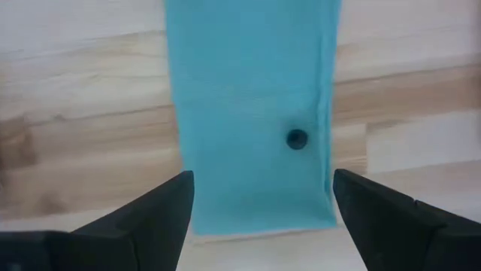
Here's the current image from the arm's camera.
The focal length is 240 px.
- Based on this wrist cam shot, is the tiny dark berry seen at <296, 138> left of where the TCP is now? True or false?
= False
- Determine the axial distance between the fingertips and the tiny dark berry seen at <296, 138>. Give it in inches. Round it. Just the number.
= 3
